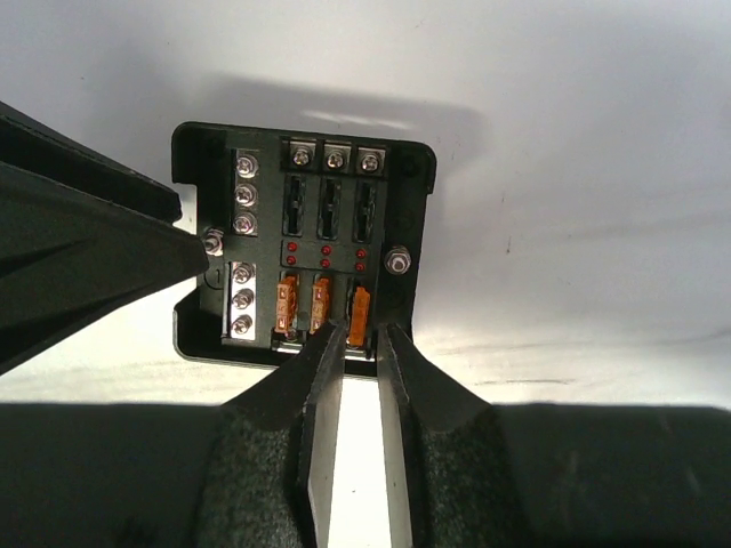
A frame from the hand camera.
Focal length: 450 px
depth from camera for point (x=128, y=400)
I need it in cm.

Approximately 20.8 cm.

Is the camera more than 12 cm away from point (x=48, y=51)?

Yes.

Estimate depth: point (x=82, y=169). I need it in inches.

Looks like 5.6 in.

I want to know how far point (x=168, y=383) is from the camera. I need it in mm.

That's 204 mm.

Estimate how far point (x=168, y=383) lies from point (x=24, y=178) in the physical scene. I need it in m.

Estimated: 0.120 m.

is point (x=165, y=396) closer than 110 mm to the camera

No.

